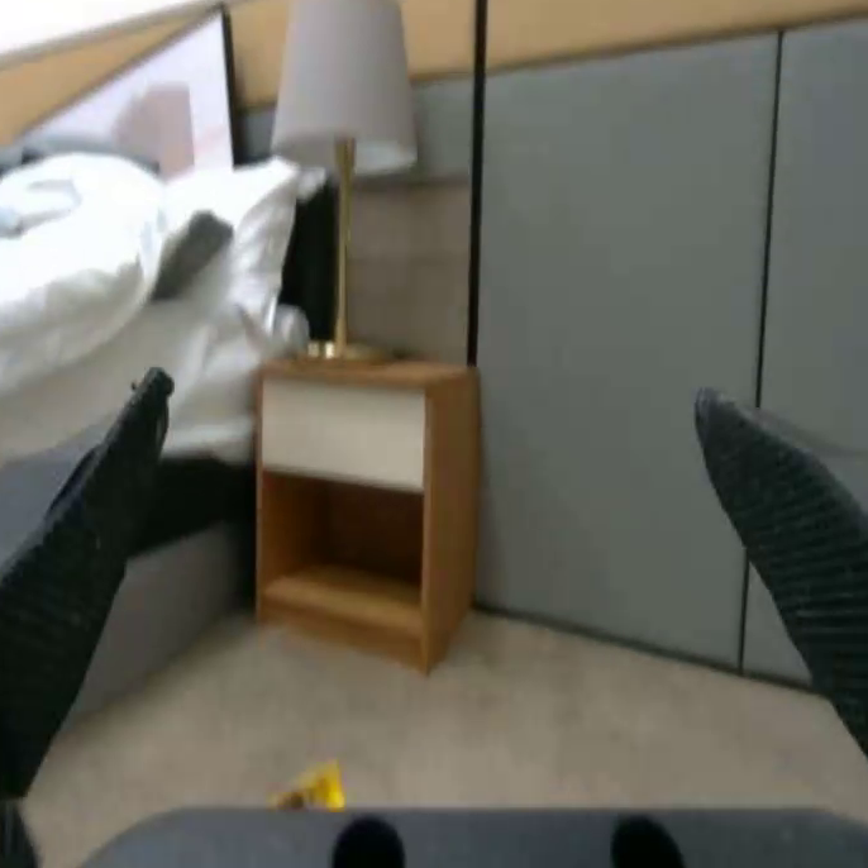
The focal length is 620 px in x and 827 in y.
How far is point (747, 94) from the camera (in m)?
1.099
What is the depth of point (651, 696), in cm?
108.6
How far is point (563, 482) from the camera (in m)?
1.290
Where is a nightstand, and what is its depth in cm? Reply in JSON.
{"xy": [370, 508], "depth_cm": 145.3}
